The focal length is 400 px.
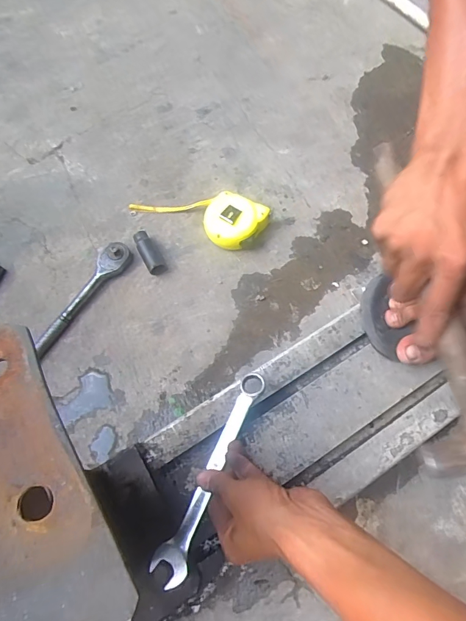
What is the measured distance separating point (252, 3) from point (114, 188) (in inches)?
19.23

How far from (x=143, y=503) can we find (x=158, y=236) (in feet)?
1.115

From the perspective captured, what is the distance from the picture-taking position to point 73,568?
17.0 cm

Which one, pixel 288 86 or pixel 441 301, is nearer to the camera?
pixel 441 301

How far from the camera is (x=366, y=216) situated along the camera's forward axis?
583 mm

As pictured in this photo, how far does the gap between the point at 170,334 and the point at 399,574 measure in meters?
0.351

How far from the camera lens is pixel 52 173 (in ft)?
1.952

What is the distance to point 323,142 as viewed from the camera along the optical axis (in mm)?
636

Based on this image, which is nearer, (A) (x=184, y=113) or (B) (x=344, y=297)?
(B) (x=344, y=297)

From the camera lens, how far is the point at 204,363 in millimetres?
498

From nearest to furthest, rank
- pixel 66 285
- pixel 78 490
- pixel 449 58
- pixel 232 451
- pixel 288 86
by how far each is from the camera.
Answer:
pixel 78 490
pixel 449 58
pixel 232 451
pixel 66 285
pixel 288 86

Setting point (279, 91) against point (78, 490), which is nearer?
point (78, 490)

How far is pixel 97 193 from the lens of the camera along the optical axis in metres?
0.589

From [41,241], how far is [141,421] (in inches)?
11.17

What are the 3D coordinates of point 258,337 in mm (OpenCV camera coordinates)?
(33, 34, 515)

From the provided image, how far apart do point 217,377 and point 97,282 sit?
19.7cm

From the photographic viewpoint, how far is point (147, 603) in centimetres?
35.4

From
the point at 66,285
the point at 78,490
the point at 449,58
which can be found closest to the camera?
the point at 78,490

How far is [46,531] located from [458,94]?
37.4 centimetres

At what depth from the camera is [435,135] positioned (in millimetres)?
305

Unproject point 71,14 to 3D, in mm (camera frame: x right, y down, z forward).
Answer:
(-293, -536, 729)

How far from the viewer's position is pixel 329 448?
40.9cm

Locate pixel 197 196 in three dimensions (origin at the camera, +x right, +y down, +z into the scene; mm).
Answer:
(-53, -169, 594)
